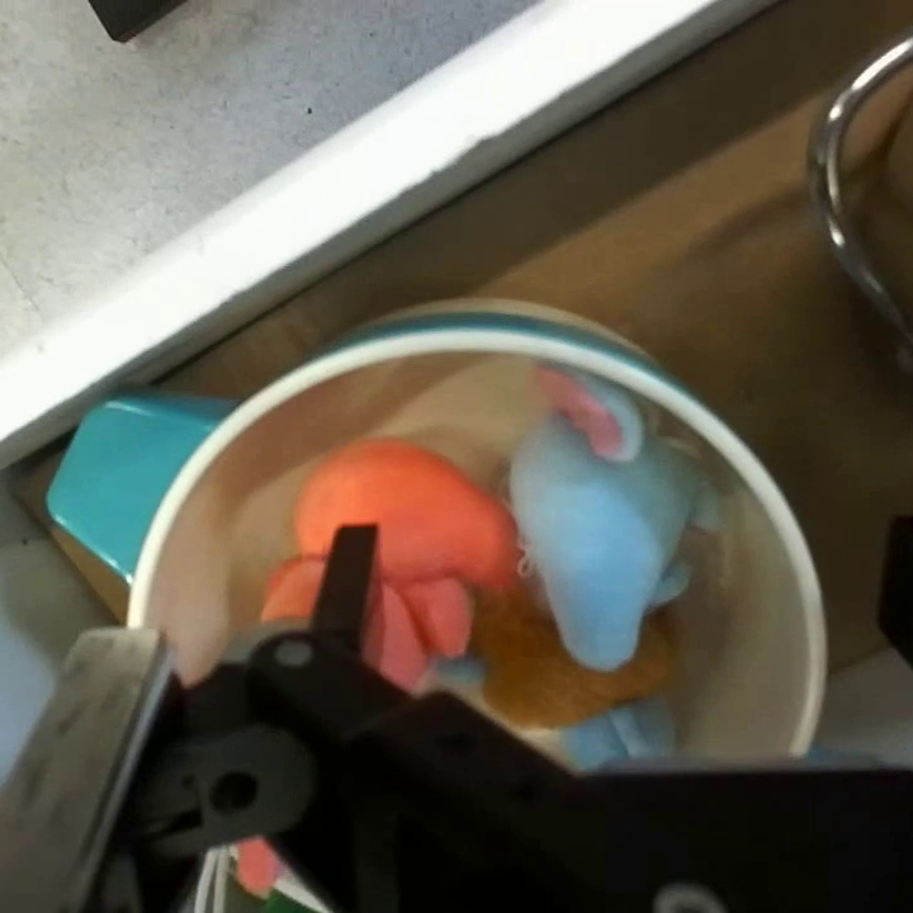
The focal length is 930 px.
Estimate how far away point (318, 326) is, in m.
0.216
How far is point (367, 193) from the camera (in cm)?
13.4
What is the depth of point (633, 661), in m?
0.195
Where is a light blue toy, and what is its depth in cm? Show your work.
Pixel: (611, 492)
Endpoints: (510, 499), (677, 545)
Apparent size = sqrt((677 - 510)^2 + (545 - 499)^2) = 173 px
True size: about 3.3 cm
Distance from the camera = focal length * true size / apparent size = 930 * 3.3 / 173 = 17.7 cm
